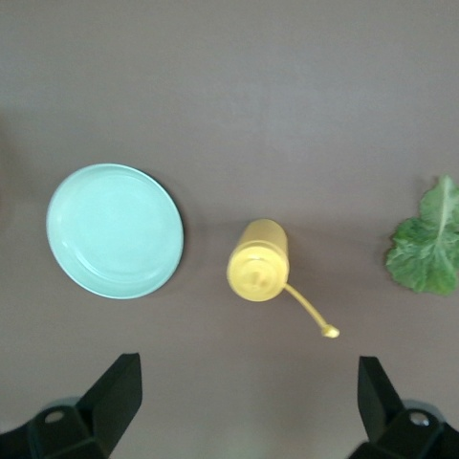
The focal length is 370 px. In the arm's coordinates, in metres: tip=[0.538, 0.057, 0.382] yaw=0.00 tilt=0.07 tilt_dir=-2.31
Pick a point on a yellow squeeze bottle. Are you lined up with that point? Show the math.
Yellow squeeze bottle: pixel (257, 272)
Where the gripper would land: (276, 249)
Error right in the image: about -0.018 m
Error up in the image: about -0.019 m
Image right, in the arm's axes = (cos(yaw), sin(yaw)) = (cos(0.00), sin(0.00)) = (1.000, 0.000)
Image up, in the arm's axes = (-sin(yaw), cos(yaw)) = (0.000, 1.000)
Move = error right * image right + error up * image up = -0.018 * (1.000, 0.000) + (-0.019) * (0.000, 1.000) = (-0.018, -0.019) m
New position = tip + move = (0.538, 0.057) + (-0.018, -0.019) = (0.520, 0.038) m
Length of the move = sqrt((-0.018)^2 + (-0.019)^2) = 0.026 m
Lined up (within 0.02 m)? 0.026 >= 0.02, so no
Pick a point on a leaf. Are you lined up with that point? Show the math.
Leaf: pixel (429, 252)
Where the gripper would land: (276, 249)
Error right in the image: about 0.212 m
Error up in the image: about -0.036 m
Image right, in the arm's axes = (cos(yaw), sin(yaw)) = (cos(0.00), sin(0.00)) = (1.000, 0.000)
Image up, in the arm's axes = (-sin(yaw), cos(yaw)) = (0.000, 1.000)
Move = error right * image right + error up * image up = 0.212 * (1.000, 0.000) + (-0.036) * (0.000, 1.000) = (0.212, -0.036) m
New position = tip + move = (0.538, 0.057) + (0.212, -0.036) = (0.750, 0.021) m
Length of the move = sqrt(0.212^2 + (-0.036)^2) = 0.215 m
Lined up (within 0.02 m)? 0.215 >= 0.02, so no
